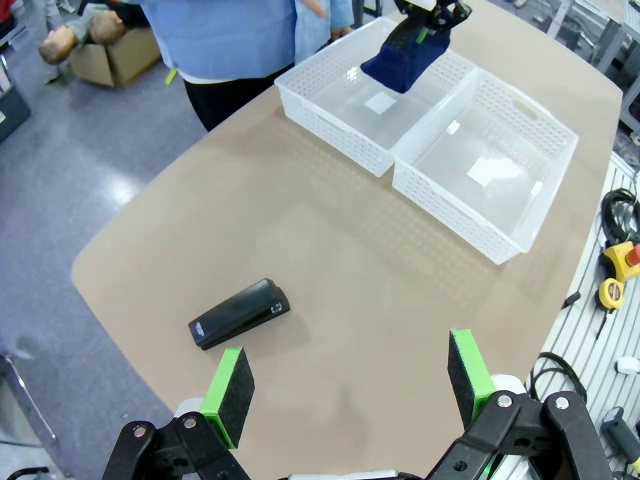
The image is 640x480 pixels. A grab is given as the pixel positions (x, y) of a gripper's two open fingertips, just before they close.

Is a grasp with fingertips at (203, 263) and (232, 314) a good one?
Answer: No

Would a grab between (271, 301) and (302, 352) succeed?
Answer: No

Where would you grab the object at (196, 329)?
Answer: [[236, 345], [255, 278]]

